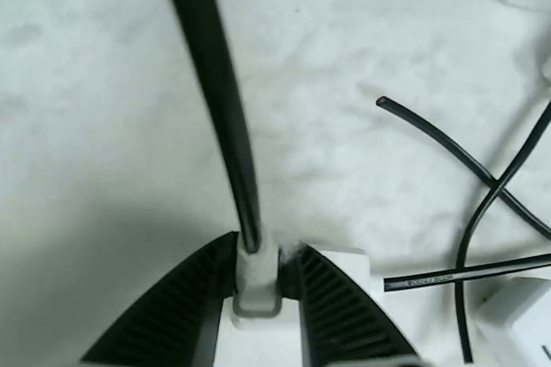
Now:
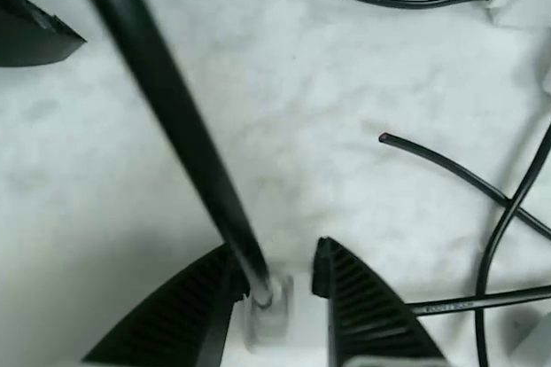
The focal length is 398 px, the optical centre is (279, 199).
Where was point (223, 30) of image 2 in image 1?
out of view
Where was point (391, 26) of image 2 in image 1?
out of view
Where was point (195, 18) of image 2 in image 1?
out of view
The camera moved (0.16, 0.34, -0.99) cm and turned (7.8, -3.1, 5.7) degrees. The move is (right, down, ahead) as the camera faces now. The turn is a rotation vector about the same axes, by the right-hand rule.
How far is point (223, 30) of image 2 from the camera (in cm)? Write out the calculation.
Same point in image 1: out of view, so can't triangulate
Estimated depth ≈ 16.7 cm
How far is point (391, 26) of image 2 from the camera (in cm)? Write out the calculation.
Same point in image 1: out of view, so can't triangulate
Estimated depth ≈ 17.8 cm
